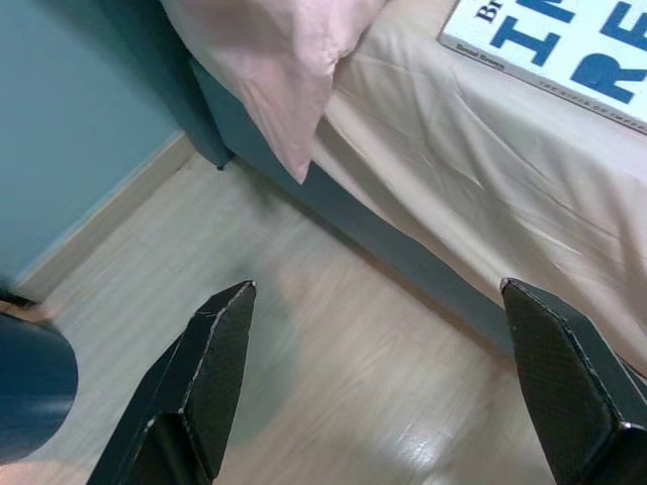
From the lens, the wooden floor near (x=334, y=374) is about 0.659 metres away.
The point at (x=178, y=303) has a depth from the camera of 0.732 metres.
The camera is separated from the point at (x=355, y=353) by 0.669 metres.
